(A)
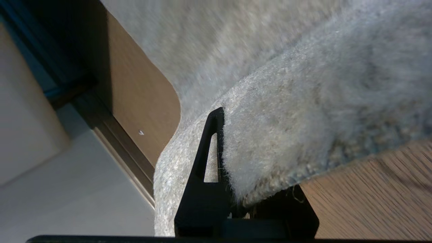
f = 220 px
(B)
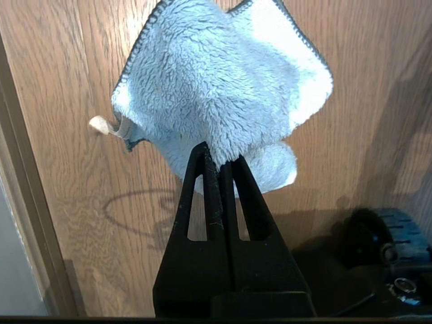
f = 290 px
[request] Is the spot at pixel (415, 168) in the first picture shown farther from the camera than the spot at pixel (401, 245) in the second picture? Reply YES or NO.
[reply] NO
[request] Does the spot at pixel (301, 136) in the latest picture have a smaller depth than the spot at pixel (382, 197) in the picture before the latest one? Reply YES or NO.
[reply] NO
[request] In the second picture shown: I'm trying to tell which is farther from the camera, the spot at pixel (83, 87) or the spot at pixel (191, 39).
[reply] The spot at pixel (83, 87)
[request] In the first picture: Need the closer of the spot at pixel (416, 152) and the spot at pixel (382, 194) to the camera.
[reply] The spot at pixel (416, 152)
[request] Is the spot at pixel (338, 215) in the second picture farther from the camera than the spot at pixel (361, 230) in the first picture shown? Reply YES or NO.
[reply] YES
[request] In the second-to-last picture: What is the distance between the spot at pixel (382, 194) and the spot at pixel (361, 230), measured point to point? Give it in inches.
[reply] 2.7 inches
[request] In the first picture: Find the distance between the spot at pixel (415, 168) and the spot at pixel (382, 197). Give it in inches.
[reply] 1.8 inches
